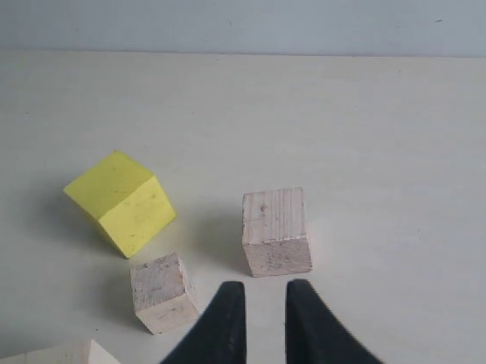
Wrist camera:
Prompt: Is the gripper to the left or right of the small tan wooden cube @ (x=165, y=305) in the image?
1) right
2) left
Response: 1) right

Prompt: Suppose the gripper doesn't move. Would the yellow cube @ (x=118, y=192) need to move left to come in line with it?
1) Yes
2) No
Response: 2) No

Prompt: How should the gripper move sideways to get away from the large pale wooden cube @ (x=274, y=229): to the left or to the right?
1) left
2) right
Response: 1) left

